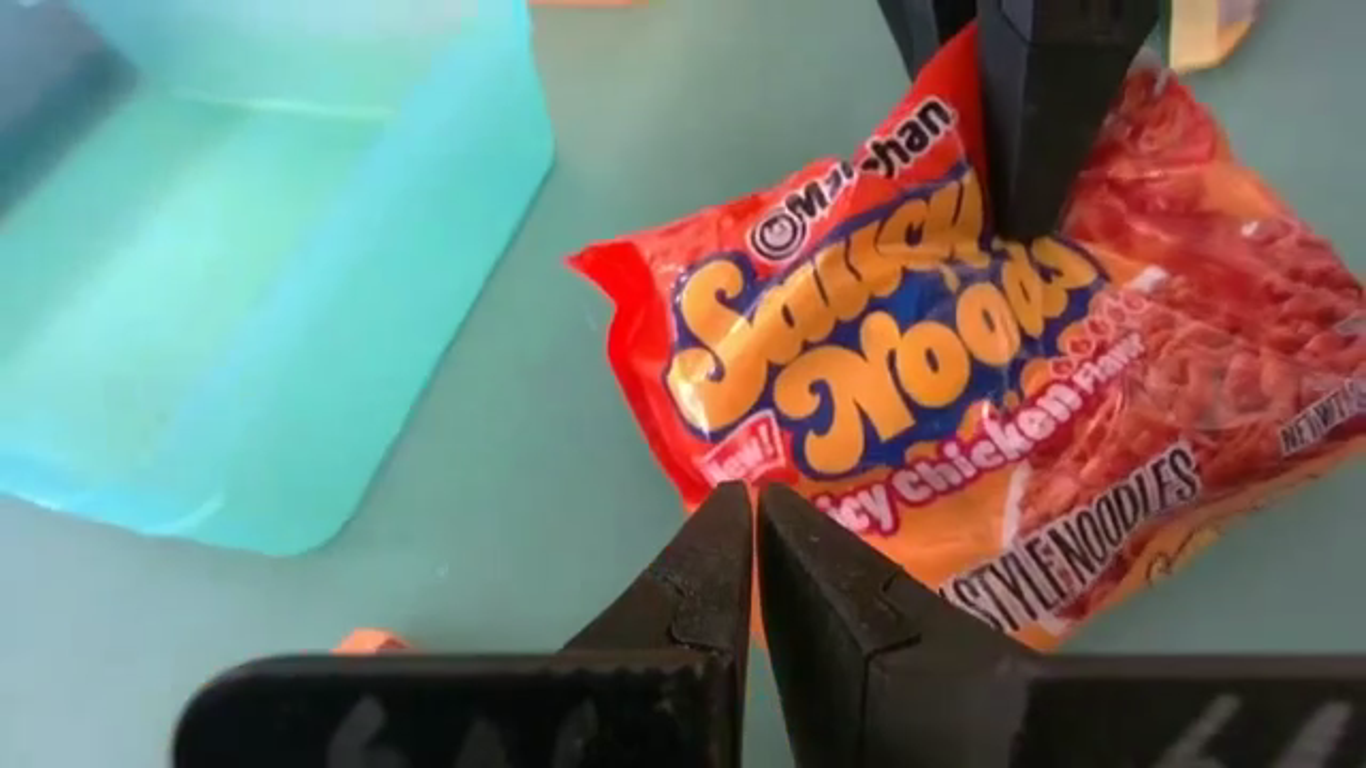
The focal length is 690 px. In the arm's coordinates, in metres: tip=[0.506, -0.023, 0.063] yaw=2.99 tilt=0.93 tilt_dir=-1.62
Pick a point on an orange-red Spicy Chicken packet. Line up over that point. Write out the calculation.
Orange-red Spicy Chicken packet: pixel (1031, 404)
Where the gripper would land: (773, 617)
Error right in the image ≈ 0.050 m
Error up in the image ≈ 0.020 m
Image right, in the arm's axes = (cos(yaw), sin(yaw)) = (cos(2.99), sin(2.99)) = (-0.989, 0.151)
Image up, in the arm's axes = (-sin(yaw), cos(yaw)) = (-0.151, -0.989)
Move = error right × image right + error up × image up = 0.050 × (-0.989, 0.151) + 0.020 × (-0.151, -0.989) = (-0.052, -0.012) m
New position = tip + move = (0.506, -0.023) + (-0.052, -0.012) = (0.454, -0.035) m
Distance to move = √((-0.052)² + (-0.012)²) = 0.053 m
Lined up before moving (within 0.02 m)? 0.053 ≥ 0.02, so no
